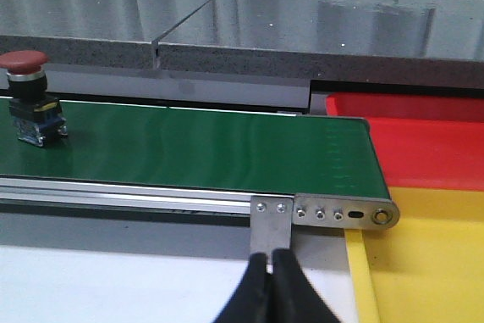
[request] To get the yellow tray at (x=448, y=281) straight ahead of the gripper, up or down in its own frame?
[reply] down
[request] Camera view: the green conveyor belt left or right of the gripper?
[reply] left
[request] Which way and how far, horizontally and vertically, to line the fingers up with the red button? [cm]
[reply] 20.3 to the left and 3.2 up
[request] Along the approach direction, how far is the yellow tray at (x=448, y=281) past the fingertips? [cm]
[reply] 18.7
